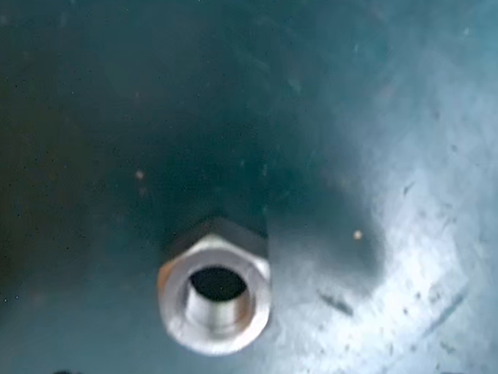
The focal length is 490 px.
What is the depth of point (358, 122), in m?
0.105
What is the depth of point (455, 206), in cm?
11.0
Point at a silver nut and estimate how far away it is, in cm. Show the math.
Location: (213, 278)
Edge pixels: (158, 287), (269, 287)
Size in pixels = 269 - 158 = 111 px
Physical size ~ 2.3 cm
Distance = focal length * physical size / size in pixels = 490 * 2.3 / 111 = 10.2 cm
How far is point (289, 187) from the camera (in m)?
0.108
